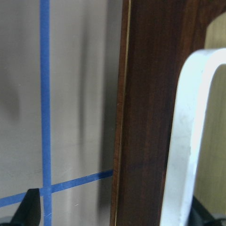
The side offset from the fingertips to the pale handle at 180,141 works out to 38 mm to the right.
